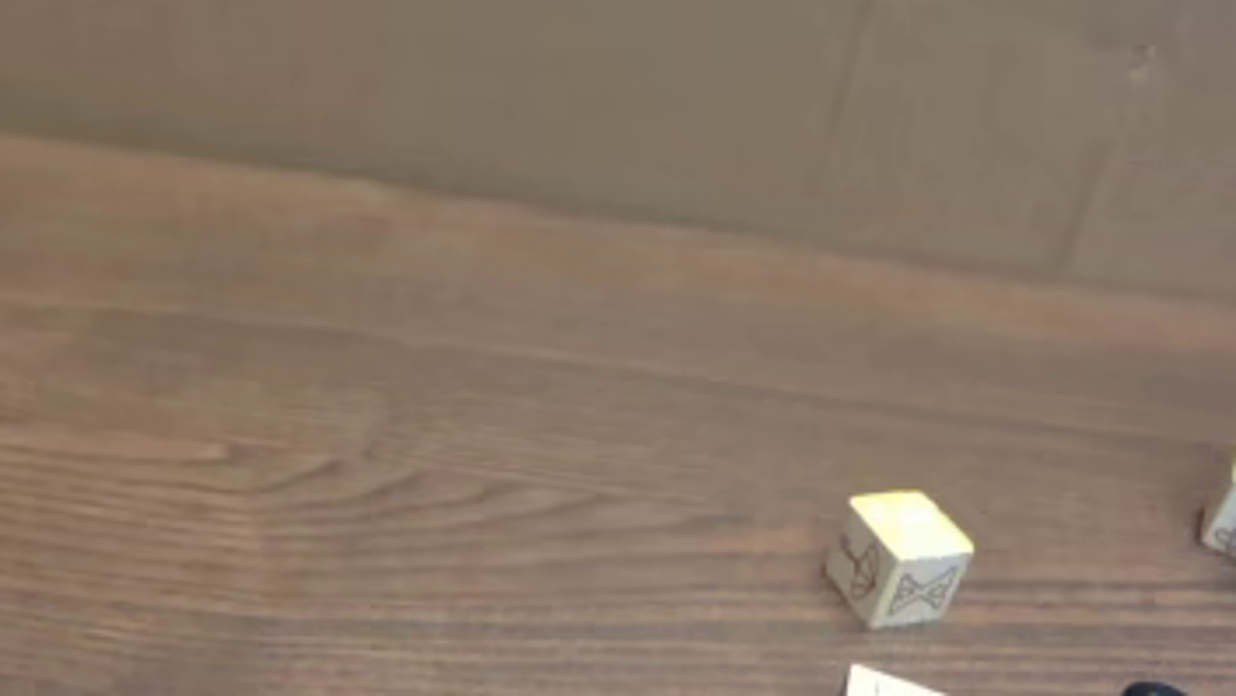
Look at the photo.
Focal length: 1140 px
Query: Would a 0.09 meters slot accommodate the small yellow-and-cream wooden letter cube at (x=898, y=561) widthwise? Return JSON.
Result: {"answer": true}
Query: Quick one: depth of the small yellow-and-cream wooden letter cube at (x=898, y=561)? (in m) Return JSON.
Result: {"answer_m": 0.349}
